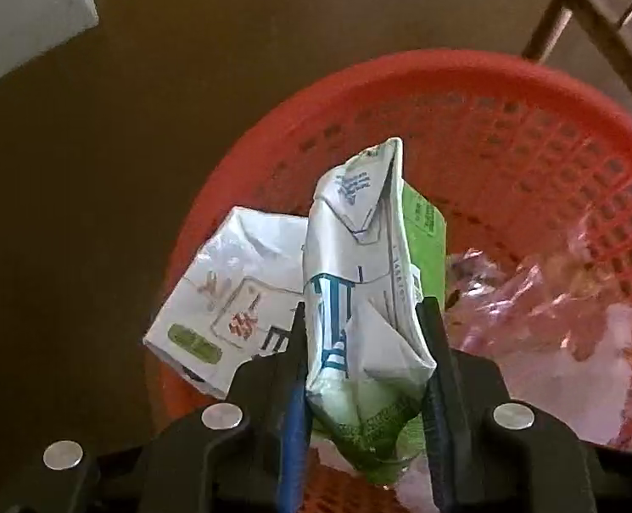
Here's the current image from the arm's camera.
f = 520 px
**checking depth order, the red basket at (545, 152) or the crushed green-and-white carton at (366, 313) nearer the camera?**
The crushed green-and-white carton.

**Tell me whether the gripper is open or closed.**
The gripper is partly open, with its jaws on either side of a crumpled carton.

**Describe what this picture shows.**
A black two-jaw gripper holds a crumpled white and green carton over a red plastic basket containing another carton and clear plastic wrapping.

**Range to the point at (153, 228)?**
29.6 in.

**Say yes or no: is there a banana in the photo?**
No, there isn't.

